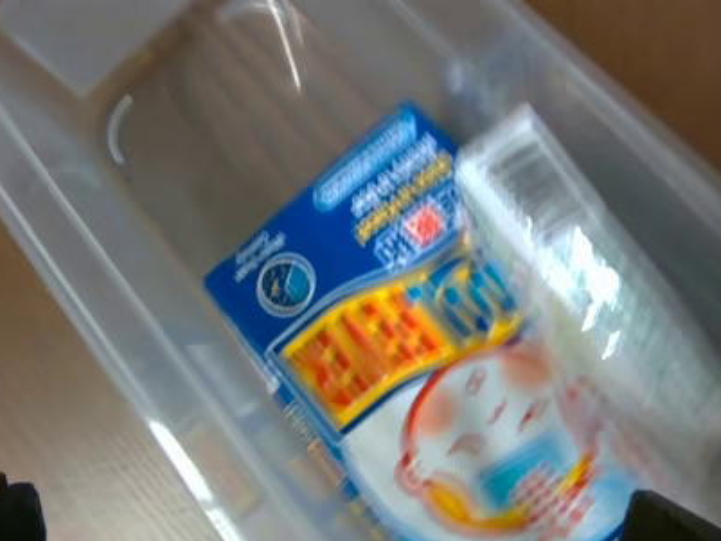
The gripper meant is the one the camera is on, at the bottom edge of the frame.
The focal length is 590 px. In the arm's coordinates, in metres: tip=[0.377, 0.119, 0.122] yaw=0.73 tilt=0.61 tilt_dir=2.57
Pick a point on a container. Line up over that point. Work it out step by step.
Container: at (142, 117)
Going straight down, the gripper lands at: (386, 474)
Offset right in the image: about -0.111 m
Offset up in the image: about 0.152 m
Image right, in the arm's axes = (cos(yaw), sin(yaw)) = (cos(0.73), sin(0.73)) = (0.745, 0.667)
Image up, in the arm's axes = (-sin(yaw), cos(yaw)) = (-0.667, 0.745)
Move = offset right * image right + offset up * image up = -0.111 * (0.745, 0.667) + 0.152 * (-0.667, 0.745) = (-0.184, 0.039) m
Target = tip + move = (0.377, 0.119) + (-0.184, 0.039) = (0.193, 0.158) m
Distance to move = sqrt((-0.184)^2 + 0.039^2) = 0.188 m
Already lined up (within 0.02 m)? 0.188 >= 0.02, so no
